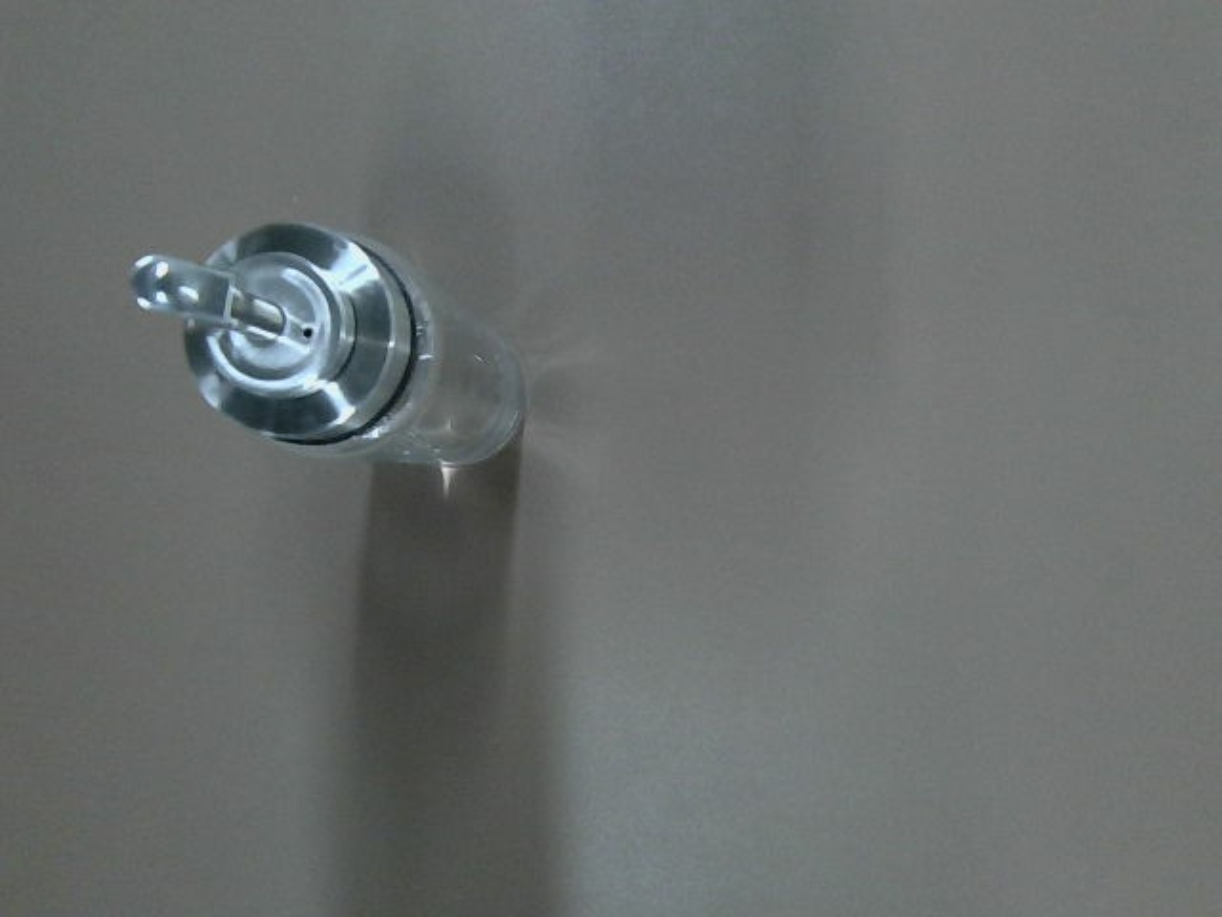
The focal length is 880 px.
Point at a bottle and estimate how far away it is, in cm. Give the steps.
Pixel: (319, 344)
Edges: (319, 454), (336, 231)
Size in pixels = √((336 − 319)² + (454 − 231)²) = 224 px
Actual size ≈ 5.6 cm
Depth = focal length × actual size ÷ size in pixels = 880 × 5.6 ÷ 224 = 22.0 cm
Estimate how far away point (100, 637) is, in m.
0.377
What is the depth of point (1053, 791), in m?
0.360
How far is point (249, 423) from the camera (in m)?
0.209
